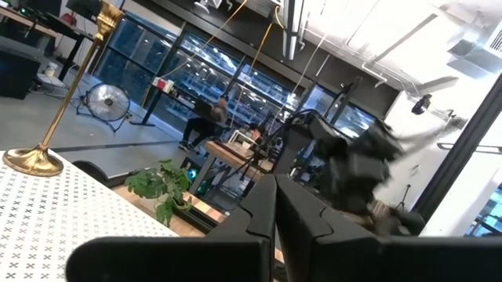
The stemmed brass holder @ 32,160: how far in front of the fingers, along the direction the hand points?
8.7 in.
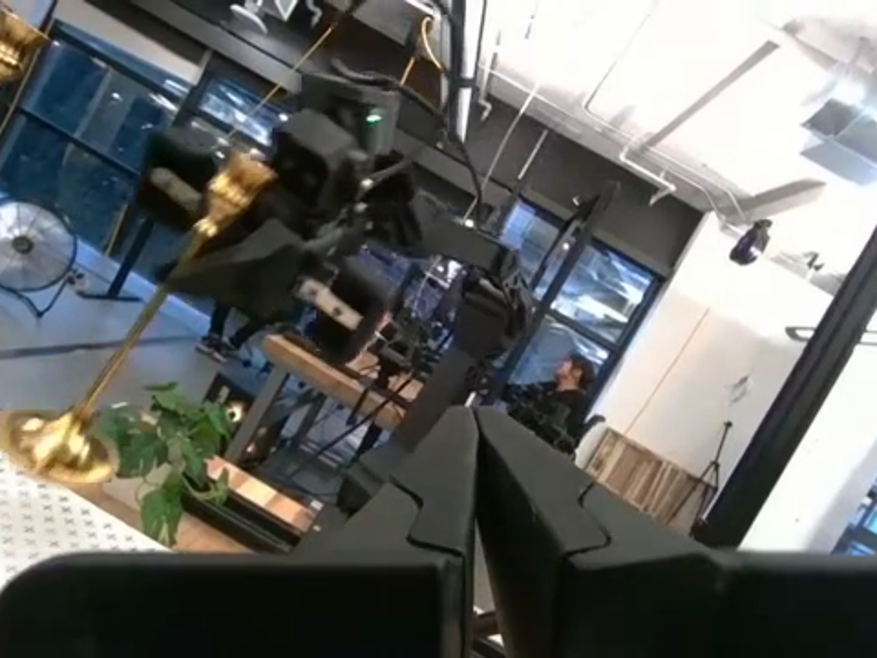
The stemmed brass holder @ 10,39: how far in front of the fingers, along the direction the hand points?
9.9 in.
